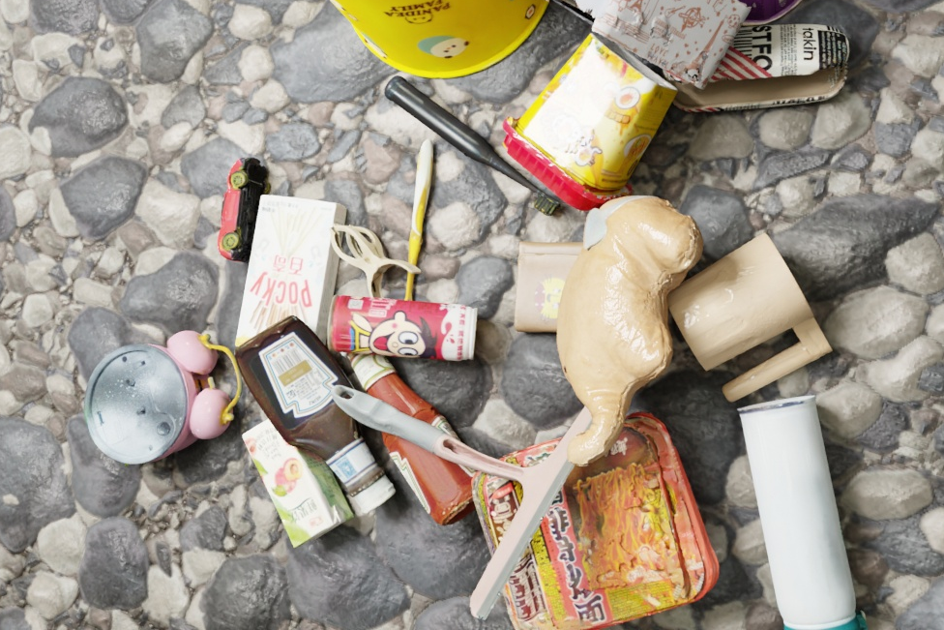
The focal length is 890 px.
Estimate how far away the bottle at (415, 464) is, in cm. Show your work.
Edges: (356, 354), (463, 517)
Actual size ≈ 18.4 cm
Apparent size = √((463 − 356)² + (517 − 354)²) = 195 px
Depth = focal length × actual size / apparent size = 890 × 18.4 / 195 = 84.0 cm
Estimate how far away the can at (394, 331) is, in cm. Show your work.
Edges: (330, 322), (476, 334)
Actual size ≈ 13.7 cm
Apparent size = √((476 − 330)² + (334 − 322)²) = 146 px
Depth = focal length × actual size / apparent size = 890 × 13.7 / 146 = 83.5 cm
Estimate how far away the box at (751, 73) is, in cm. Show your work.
Edges: (677, 85), (846, 72)
Actual size ≈ 15.4 cm
Apparent size = √((846 − 677)² + (85 − 72)²) = 169 px
Depth = focal length × actual size / apparent size = 890 × 15.4 / 169 = 81.1 cm
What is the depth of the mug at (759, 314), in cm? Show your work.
Edges: (714, 263), (780, 379)
Actual size ≈ 11.6 cm
Apparent size = √((780 − 714)² + (379 − 263)²) = 133 px
Depth = focal length × actual size / apparent size = 890 × 11.6 / 133 = 77.6 cm
